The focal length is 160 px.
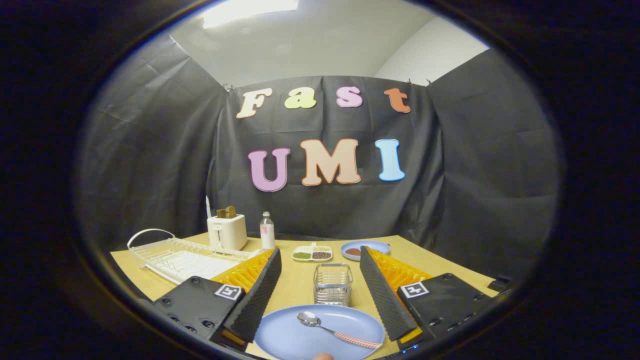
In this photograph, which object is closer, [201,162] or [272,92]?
[201,162]

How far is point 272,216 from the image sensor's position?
1.04 meters

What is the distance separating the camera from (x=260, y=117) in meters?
1.06

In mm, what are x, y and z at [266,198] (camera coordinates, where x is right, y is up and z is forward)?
(-381, -89, 1034)

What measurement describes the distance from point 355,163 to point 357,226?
18.82 inches

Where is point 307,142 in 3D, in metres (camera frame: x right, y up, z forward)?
(-0.111, 0.345, 1.056)

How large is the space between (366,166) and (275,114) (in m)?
0.79

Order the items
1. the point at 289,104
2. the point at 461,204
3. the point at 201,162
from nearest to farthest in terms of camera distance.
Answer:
the point at 461,204, the point at 201,162, the point at 289,104

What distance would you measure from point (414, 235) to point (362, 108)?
111.7 centimetres

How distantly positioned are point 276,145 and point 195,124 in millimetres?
693

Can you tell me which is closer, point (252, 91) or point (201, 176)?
point (201, 176)

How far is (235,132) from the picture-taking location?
3.429ft

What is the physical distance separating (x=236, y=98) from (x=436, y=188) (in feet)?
5.86

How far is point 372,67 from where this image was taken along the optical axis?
1.69 m

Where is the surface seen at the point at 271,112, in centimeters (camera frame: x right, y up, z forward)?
(-39.3, 63.8, 106.3)

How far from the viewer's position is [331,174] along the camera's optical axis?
41.24 inches

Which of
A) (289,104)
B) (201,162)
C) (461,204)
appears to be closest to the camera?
(461,204)

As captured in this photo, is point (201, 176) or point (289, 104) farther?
point (289, 104)

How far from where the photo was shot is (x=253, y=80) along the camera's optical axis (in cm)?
160.6

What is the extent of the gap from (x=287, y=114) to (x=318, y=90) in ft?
1.16

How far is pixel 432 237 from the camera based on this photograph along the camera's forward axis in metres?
0.93

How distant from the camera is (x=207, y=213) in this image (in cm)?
98.8

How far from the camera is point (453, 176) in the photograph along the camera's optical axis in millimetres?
874
